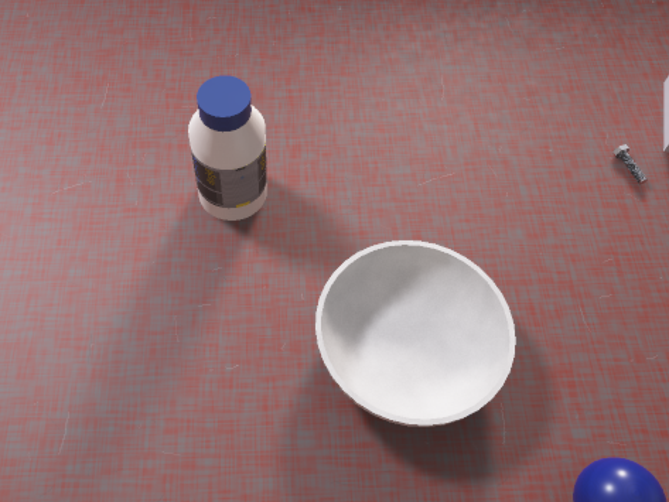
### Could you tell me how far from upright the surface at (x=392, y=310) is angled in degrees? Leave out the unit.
89

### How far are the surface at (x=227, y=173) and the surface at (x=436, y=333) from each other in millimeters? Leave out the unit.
154

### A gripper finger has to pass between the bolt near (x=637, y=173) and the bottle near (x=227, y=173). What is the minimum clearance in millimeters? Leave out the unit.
234

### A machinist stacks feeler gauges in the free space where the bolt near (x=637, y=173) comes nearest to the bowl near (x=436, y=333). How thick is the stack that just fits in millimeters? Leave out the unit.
147

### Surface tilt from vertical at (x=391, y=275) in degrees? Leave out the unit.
42

